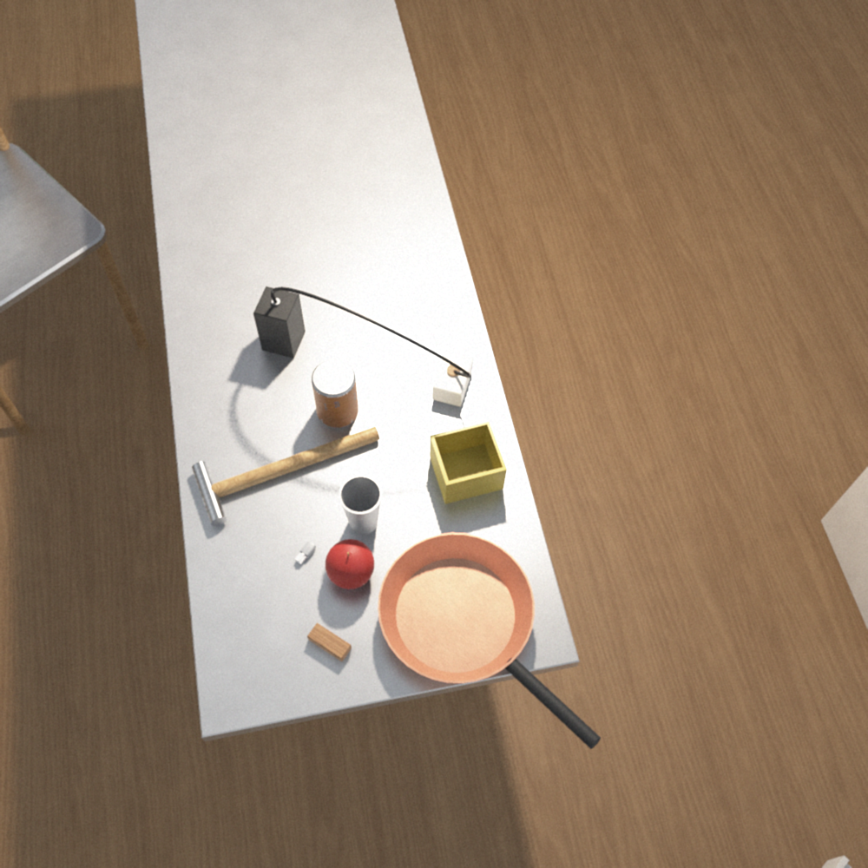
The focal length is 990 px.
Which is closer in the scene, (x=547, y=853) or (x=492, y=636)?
(x=492, y=636)

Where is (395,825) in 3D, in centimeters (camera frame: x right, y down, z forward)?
(-8.2, 83.6, 211.7)

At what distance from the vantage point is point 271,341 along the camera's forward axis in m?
1.751

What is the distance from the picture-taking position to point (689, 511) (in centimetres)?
248.6

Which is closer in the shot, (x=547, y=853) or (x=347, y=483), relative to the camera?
(x=347, y=483)

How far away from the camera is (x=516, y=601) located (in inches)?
61.22

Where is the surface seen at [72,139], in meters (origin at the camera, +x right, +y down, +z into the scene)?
(-1.119, -0.912, 3.070)

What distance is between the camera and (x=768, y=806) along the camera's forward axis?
2148 mm

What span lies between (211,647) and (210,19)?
4.729 ft

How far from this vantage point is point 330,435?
1.707 m

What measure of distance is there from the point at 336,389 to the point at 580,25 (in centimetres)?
227.3

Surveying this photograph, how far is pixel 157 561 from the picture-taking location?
2400mm

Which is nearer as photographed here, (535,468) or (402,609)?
(402,609)

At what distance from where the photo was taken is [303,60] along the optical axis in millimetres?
2158

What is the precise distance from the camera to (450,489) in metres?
1.602

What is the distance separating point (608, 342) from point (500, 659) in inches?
55.81

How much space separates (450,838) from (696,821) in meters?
0.529
